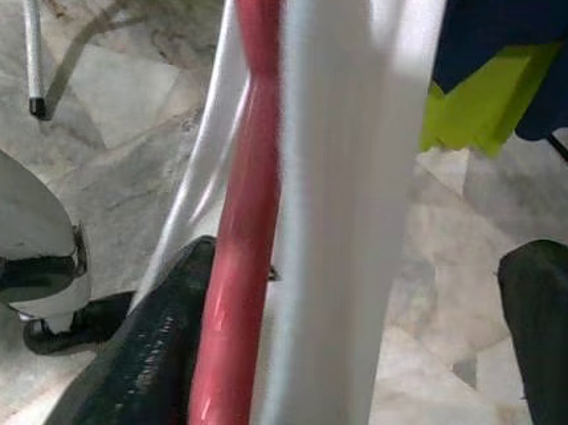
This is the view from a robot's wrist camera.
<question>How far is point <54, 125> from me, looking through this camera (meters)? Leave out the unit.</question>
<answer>0.964</answer>
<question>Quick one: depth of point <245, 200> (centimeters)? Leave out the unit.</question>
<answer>7.1</answer>
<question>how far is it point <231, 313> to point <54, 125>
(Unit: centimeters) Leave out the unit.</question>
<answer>99.0</answer>
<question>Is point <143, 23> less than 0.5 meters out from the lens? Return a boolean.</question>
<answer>False</answer>
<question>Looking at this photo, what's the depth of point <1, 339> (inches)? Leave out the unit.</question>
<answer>31.8</answer>
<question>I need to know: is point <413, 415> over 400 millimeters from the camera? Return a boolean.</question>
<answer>True</answer>
